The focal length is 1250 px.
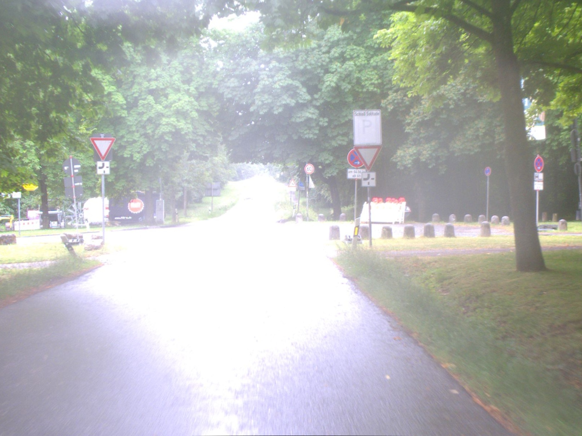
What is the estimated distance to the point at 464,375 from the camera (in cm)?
1130

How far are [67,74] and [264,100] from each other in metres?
52.0

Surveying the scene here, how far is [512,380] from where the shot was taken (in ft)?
35.0

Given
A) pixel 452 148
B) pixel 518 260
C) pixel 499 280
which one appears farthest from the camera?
pixel 452 148

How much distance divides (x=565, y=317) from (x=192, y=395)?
1020 cm

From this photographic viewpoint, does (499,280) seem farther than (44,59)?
No

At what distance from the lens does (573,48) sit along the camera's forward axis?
34.5 metres

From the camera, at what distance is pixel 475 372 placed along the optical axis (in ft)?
37.6

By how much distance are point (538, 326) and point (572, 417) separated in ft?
29.5

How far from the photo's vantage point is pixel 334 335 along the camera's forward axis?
14.0m

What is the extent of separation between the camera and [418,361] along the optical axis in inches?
466

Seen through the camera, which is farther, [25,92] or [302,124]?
[302,124]

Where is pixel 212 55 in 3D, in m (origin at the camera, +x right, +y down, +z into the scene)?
(-4.95, -10.20, 78.39)

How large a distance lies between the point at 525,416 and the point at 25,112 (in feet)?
67.6

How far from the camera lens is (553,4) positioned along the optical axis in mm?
34782

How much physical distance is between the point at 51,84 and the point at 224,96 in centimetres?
4754

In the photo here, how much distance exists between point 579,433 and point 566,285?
14.7m

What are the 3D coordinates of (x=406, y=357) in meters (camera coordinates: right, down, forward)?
(1.14, 1.36, 12.22)

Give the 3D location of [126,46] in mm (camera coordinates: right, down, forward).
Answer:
(-3709, -3829, 28028)

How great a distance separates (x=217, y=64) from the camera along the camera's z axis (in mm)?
76035

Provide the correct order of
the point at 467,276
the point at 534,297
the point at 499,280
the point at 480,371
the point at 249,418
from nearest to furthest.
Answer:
the point at 249,418 < the point at 480,371 < the point at 534,297 < the point at 499,280 < the point at 467,276

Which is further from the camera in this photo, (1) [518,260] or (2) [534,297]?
(1) [518,260]

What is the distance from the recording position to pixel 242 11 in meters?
23.1
